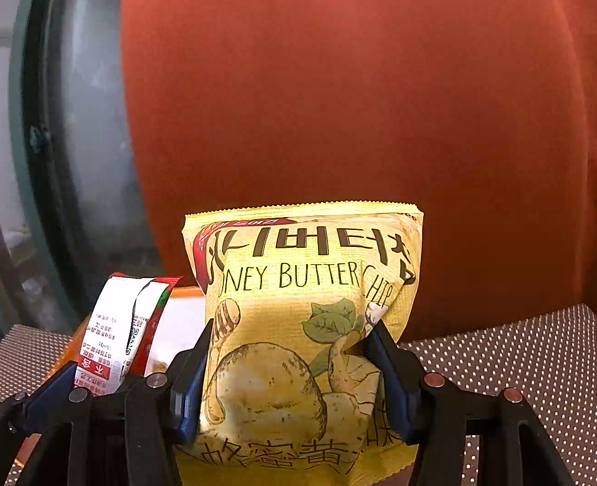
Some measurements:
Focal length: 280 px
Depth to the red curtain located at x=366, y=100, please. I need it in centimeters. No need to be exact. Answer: 21
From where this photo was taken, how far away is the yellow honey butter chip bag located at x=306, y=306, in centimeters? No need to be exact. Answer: 9
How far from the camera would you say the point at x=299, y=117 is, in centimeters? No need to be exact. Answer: 22
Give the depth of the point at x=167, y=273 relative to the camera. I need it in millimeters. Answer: 288
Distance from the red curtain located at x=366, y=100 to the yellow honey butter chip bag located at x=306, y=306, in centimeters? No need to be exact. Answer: 19
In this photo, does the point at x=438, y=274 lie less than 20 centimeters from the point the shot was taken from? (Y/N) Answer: N.
